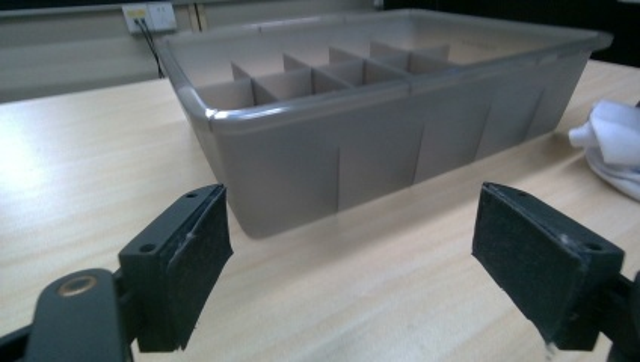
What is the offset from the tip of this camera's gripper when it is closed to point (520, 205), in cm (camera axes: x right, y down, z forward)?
(4.0, -0.1, -3.3)

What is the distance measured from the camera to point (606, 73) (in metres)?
0.429

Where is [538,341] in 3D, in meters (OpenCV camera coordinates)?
(0.090, 0.067, 0.135)

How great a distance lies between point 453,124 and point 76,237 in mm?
242

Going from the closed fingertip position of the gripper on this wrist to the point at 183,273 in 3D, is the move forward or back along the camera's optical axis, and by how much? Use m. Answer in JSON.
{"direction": "back", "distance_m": 0.044}

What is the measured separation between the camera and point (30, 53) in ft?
3.520

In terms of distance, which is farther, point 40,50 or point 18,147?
point 40,50

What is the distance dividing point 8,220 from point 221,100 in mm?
165

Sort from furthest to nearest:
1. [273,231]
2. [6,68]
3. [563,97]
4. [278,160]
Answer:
[6,68] > [563,97] > [273,231] > [278,160]

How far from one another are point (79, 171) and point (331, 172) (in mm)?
215

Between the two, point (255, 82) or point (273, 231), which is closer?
point (273, 231)

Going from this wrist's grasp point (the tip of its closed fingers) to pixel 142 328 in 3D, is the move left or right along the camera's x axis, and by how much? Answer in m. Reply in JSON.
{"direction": "left", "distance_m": 0.046}

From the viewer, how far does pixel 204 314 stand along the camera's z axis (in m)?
0.149

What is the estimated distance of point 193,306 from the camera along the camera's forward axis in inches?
2.95

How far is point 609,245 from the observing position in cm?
6.4

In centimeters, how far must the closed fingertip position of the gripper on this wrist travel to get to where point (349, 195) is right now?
8.6

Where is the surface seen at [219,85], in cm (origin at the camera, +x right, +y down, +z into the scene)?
(-8.5, -8.0, 27.4)

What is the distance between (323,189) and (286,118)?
0.056 meters

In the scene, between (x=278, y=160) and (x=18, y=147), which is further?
(x=18, y=147)

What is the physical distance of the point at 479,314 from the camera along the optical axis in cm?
14.6

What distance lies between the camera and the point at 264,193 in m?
0.170

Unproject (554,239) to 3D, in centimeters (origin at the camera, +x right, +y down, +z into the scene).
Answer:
(4.9, 1.2, 6.8)

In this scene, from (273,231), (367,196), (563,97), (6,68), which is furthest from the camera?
(6,68)

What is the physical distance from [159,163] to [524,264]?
0.259m

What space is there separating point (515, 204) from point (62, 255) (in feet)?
0.726

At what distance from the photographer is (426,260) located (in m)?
0.173

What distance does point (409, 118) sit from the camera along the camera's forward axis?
0.608ft
